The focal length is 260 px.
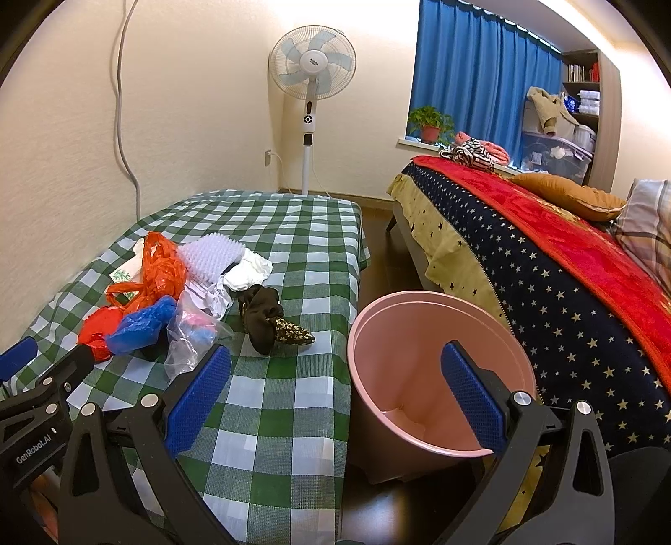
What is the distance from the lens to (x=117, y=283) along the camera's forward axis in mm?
229

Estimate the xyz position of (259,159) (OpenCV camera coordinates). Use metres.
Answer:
(-0.380, -0.587, 1.171)

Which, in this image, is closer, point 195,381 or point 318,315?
point 195,381

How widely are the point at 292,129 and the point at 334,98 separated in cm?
32.8

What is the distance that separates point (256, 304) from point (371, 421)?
0.15 m

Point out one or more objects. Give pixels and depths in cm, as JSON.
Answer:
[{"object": "pink bin", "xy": [420, 319], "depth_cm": 37.2}, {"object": "white bubble wrap", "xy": [214, 256], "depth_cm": 29.8}]

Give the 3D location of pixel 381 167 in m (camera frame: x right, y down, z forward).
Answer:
(0.294, -0.696, 1.532)

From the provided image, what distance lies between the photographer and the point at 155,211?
19.57 inches

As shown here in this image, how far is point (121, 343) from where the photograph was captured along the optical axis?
15.5 cm

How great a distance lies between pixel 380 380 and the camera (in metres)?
0.43

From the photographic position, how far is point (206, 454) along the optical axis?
0.14 metres

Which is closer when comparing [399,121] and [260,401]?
[260,401]

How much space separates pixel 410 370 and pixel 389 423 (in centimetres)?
25.5

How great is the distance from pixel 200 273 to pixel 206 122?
62.7cm

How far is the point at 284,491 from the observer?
0.13m

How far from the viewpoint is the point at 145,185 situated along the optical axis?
1.434ft

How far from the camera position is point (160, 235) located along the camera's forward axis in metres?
0.29

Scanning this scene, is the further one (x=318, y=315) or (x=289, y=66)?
(x=289, y=66)
